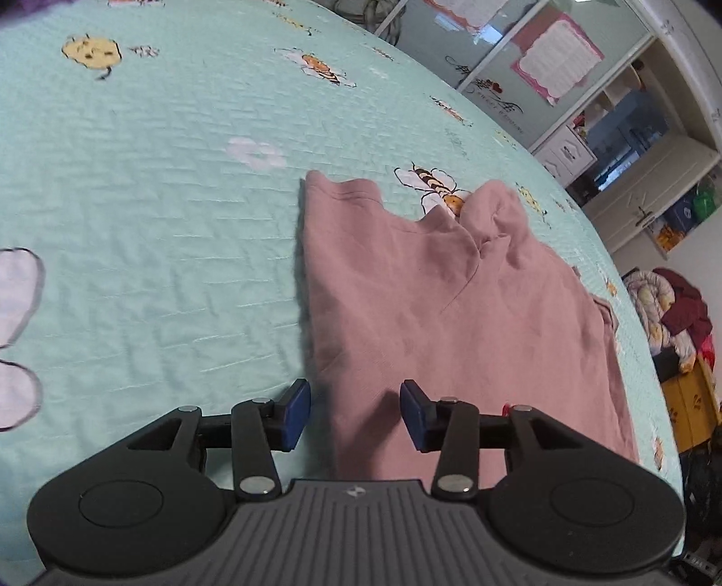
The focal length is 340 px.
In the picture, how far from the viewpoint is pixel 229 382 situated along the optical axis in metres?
0.14

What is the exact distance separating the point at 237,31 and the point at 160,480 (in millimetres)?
592

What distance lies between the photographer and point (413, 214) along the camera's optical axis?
12.41 inches

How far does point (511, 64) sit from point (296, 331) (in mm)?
2411

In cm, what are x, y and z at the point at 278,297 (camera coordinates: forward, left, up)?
(17.8, 4.2, 0.5)

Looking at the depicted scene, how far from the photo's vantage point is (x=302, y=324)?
177mm

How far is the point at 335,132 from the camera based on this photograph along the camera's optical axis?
326 mm

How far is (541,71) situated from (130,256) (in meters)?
2.50

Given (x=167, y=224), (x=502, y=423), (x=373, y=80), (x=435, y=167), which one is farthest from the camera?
(x=373, y=80)

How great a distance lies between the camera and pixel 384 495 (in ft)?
0.20

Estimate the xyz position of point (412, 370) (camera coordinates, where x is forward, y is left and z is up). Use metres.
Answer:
(0.168, -0.029, -0.033)

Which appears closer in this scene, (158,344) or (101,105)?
(158,344)

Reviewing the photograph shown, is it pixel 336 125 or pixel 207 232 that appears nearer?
pixel 207 232

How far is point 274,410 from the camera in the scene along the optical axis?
0.10m

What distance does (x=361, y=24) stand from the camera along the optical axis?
163.9cm

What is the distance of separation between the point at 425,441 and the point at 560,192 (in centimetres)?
151.6

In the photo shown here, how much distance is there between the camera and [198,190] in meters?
0.18

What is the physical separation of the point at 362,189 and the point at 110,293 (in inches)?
7.51

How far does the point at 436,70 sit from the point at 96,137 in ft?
7.64

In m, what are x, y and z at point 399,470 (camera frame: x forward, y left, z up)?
(0.136, -0.019, -0.073)

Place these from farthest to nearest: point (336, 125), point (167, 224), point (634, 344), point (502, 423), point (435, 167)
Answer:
point (634, 344), point (435, 167), point (336, 125), point (167, 224), point (502, 423)

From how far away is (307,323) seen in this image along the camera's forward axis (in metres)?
0.18

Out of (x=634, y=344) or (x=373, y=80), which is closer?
(x=373, y=80)
